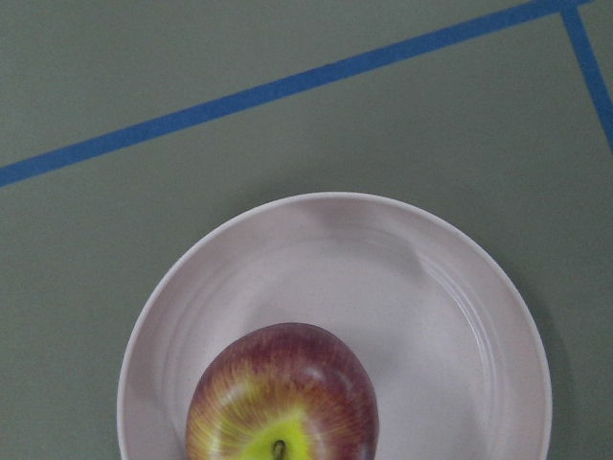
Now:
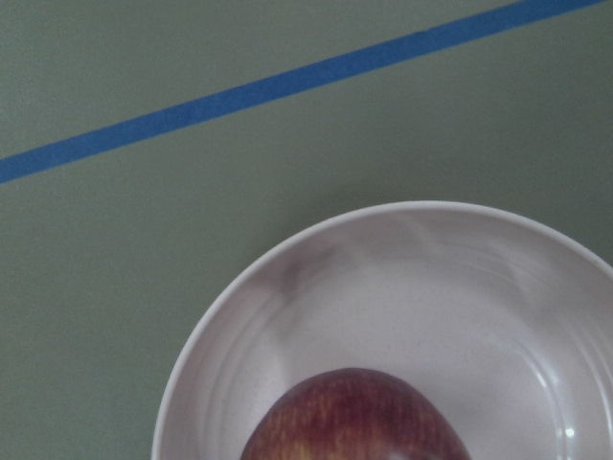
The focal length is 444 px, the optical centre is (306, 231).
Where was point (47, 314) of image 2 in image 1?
[31, 297]
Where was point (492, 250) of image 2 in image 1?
[386, 230]
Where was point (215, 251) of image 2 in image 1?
[171, 240]
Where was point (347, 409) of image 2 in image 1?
[265, 342]
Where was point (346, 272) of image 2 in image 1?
[275, 252]
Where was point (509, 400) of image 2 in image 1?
[407, 348]
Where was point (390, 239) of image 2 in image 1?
[307, 223]
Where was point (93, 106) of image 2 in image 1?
[68, 126]
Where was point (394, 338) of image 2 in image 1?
[316, 303]
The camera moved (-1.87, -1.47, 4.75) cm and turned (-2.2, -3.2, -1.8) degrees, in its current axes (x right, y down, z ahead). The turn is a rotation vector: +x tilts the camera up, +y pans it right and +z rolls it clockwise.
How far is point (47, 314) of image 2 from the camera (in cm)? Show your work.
In image 1: (31, 297)
Lens distortion: small
Corrected for the turn = (31, 297) rotated by (2.2, 3.2, 1.8) degrees = (64, 270)
Shift in y = 270 - 314 = -44 px
Pixels from centre = 270 - 231 = 39 px
Depth = (focal length * move down - pixels from centre * move ahead) / shift = (444 * (-1.47) - 39 * 4.75) / (-44) = (-652.68 - 185.25) / (-44) = -837.93 / (-44) = 19.0 cm
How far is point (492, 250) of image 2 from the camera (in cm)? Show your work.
In image 1: (386, 230)
Lens distortion: small
Corrected for the turn = (386, 230) rotated by (2.2, 3.2, 1.8) degrees = (412, 216)
Shift in x = 412 - 492 = -80 px
Pixels from centre = 412 - 306 = 106 px
Depth = (focal length * move right - pixels from centre * move ahead) / shift = (444 * (-1.87) - 106 * 4.75) / (-80) = (-830.28 - 503.5) / (-80) = -1333.78 / (-80) = 16.7 cm
